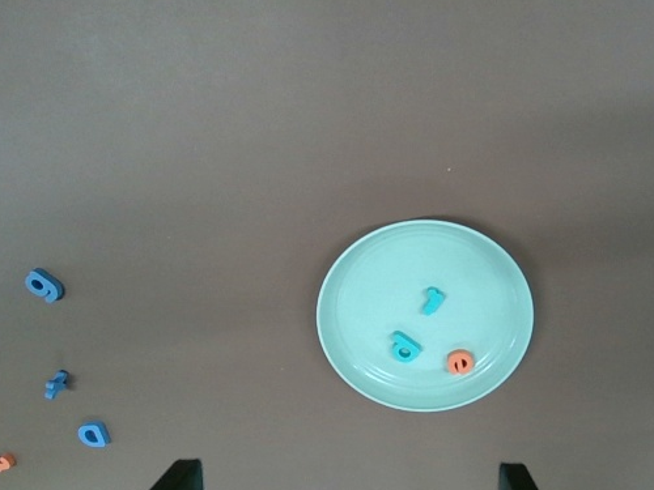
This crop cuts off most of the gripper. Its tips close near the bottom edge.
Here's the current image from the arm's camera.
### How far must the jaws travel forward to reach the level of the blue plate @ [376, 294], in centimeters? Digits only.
32.0

